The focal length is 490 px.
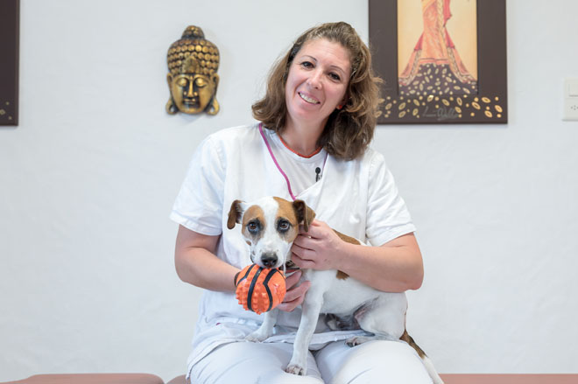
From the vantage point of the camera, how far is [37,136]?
2.01m

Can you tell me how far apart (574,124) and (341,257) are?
140cm

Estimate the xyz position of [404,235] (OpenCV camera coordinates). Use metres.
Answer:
(0.32, 0.12, 1.35)

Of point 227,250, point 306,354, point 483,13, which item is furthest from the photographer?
point 483,13

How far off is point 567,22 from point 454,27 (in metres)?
0.46

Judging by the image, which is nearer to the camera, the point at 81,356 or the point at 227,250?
the point at 227,250

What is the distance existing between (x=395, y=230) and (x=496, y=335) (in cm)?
94

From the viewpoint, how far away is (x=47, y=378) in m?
1.50

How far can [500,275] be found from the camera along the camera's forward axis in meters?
1.96

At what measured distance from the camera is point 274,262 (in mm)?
938

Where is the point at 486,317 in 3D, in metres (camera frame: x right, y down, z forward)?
(0.79, 0.50, 1.96)

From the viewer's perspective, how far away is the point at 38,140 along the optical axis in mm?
2006

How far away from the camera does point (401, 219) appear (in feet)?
4.44

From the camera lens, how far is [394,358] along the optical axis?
43.3 inches

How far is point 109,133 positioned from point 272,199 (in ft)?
4.02

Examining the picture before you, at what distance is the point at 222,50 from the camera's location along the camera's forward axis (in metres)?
2.00

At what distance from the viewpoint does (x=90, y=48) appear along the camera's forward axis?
6.57 ft

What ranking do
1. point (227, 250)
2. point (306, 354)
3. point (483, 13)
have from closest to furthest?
1. point (306, 354)
2. point (227, 250)
3. point (483, 13)

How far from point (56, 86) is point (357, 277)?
152 centimetres

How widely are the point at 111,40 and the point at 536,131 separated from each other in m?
1.76

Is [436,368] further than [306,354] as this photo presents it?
Yes

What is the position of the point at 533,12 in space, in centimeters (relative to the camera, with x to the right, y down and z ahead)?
(99, -72, 198)
